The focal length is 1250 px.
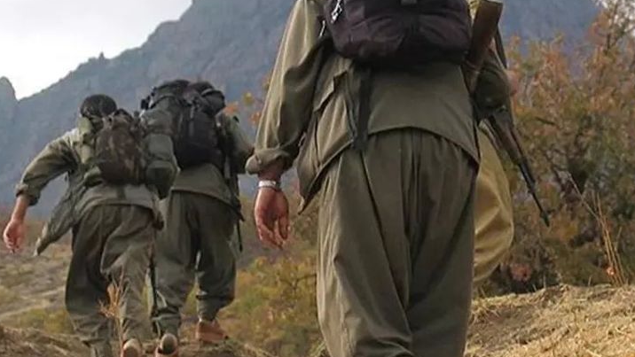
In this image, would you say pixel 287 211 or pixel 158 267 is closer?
pixel 287 211

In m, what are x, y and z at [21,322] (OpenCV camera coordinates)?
(-8.22, 3.99, 34.64)

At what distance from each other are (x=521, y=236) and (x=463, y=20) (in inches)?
664

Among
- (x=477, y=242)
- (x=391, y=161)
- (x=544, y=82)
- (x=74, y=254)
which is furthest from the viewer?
(x=544, y=82)

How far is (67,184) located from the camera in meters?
8.73

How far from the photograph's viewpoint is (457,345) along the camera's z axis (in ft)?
12.8

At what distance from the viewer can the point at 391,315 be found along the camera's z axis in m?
3.78

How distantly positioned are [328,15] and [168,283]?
5936mm

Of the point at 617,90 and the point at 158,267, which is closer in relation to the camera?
the point at 158,267

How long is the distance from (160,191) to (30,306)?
34.9m

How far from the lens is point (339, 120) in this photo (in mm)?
3885

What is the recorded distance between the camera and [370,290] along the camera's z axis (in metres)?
3.76

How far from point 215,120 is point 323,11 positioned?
580cm

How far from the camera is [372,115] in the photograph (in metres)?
3.85

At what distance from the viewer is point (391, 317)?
378cm

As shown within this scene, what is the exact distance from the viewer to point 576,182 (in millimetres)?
22206

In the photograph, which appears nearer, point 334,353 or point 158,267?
point 334,353

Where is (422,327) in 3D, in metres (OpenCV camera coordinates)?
(0.33, 0.47, 3.91)

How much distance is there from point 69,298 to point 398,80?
5247 millimetres

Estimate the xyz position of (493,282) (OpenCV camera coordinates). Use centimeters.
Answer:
(268, 158, 1902)

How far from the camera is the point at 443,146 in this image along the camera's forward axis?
12.8ft

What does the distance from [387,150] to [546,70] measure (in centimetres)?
2056

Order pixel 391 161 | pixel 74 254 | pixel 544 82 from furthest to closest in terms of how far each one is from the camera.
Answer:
pixel 544 82 → pixel 74 254 → pixel 391 161
